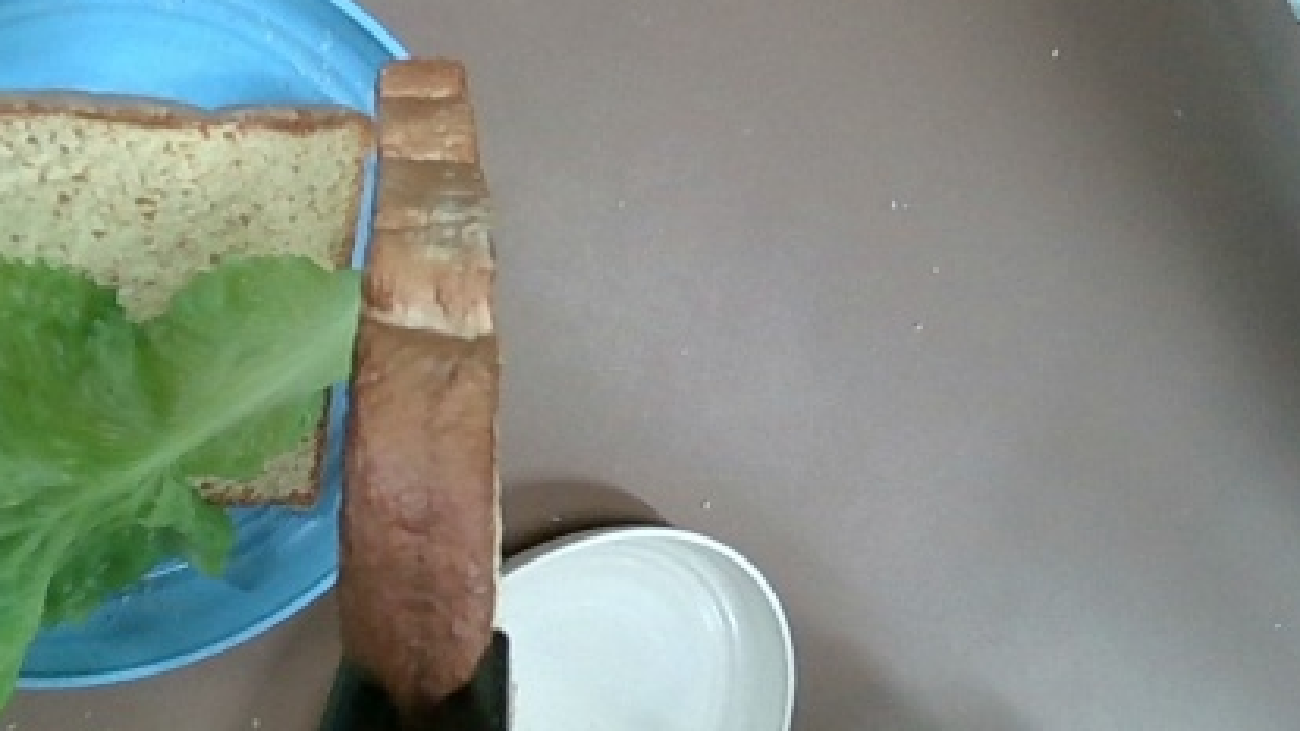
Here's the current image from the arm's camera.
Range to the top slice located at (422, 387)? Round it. The z-distance from the camera to the top slice located at (422, 387) is 0.14 metres.
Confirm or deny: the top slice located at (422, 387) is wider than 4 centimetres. No.
